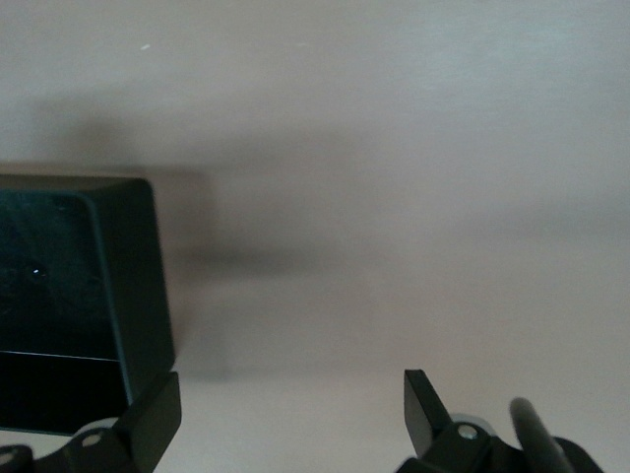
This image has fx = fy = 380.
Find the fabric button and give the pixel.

Fabric button not visible

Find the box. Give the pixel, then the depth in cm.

x=70, y=296, 40 centimetres

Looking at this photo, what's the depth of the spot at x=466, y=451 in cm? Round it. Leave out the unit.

10

